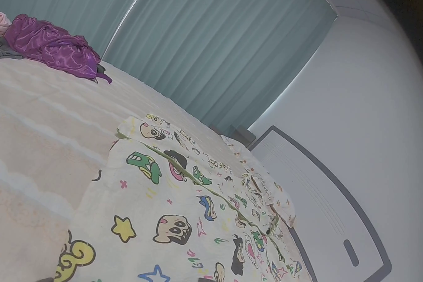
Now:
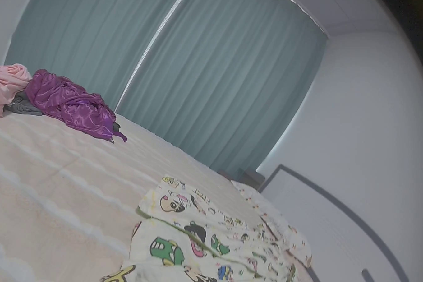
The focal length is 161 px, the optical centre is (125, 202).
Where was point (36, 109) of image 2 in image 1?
[16, 53]
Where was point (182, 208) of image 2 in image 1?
[162, 136]
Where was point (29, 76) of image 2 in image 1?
[8, 22]
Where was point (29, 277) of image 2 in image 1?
[2, 171]
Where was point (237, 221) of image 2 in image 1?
[222, 166]
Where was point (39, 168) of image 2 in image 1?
[18, 96]
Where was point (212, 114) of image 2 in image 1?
[205, 67]
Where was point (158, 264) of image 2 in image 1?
[134, 172]
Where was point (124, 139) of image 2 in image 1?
[109, 81]
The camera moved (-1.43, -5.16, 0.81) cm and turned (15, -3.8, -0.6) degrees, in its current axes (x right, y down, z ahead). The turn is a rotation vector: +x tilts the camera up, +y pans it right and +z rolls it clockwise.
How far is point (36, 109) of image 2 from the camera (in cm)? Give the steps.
Same point in image 1: (16, 53)
Lens distortion: too large to triangulate
Depth by eye ≈ 38.5 cm
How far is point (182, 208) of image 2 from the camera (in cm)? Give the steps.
Same point in image 1: (162, 136)
Lens distortion: too large to triangulate
Depth by eye ≈ 25.9 cm
